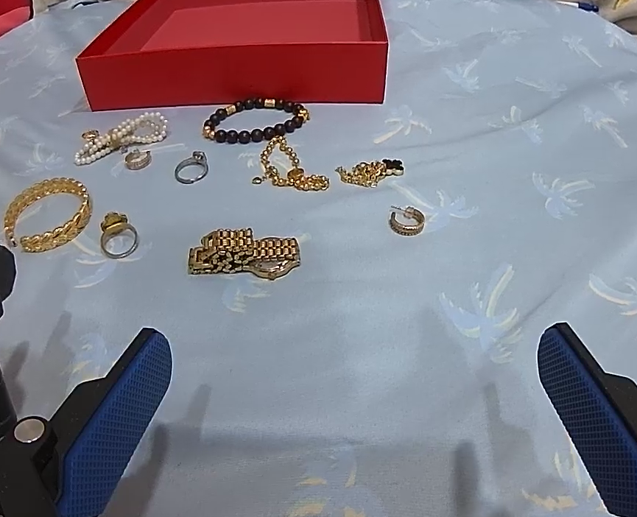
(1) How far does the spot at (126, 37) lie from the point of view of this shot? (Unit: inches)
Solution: Roughly 14.7 in from the viewpoint.
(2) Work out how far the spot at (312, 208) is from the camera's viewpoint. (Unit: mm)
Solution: About 238 mm.
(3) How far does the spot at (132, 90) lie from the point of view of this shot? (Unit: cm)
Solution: Close to 31.4 cm.
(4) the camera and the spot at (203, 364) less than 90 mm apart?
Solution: no
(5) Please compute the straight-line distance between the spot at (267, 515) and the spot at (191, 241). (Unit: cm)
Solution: approx 13.6 cm
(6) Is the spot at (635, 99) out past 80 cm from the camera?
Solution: no
